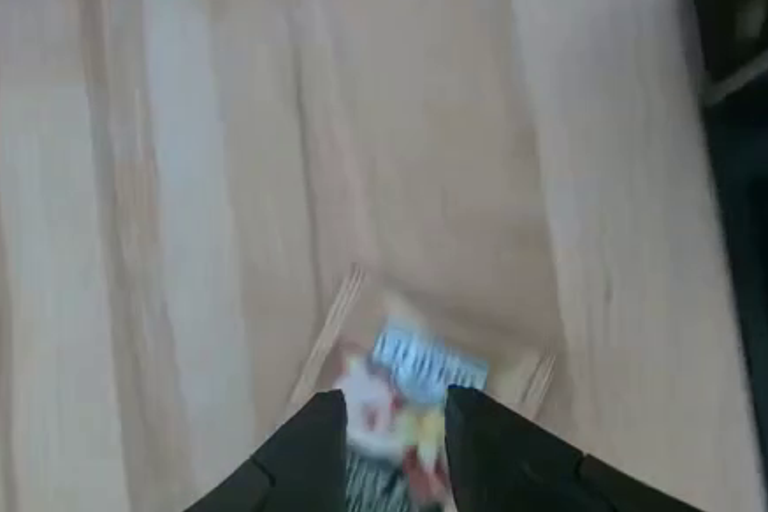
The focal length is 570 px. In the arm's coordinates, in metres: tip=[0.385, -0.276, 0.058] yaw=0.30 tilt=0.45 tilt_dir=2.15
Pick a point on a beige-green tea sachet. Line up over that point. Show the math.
Beige-green tea sachet: at (429, 366)
Where the gripper would land: (399, 383)
Gap right in the picture ≈ 0.009 m
Gap up in the picture ≈ 0.005 m
Picture right, in the arm's axes = (cos(yaw), sin(yaw)) = (cos(0.30), sin(0.30)) = (0.955, 0.296)
Picture up, in the arm's axes = (-sin(yaw), cos(yaw)) = (-0.296, 0.955)
Move = gap right * picture right + gap up * picture up = 0.009 * (0.955, 0.296) + 0.005 * (-0.296, 0.955) = (0.007, 0.007) m
Goal = tip + move = (0.385, -0.276) + (0.007, 0.007) = (0.392, -0.269) m
Distance to move = sqrt(0.007^2 + 0.007^2) = 0.010 m
Lined up already (within 0.02 m)? 0.010 < 0.02, so yes
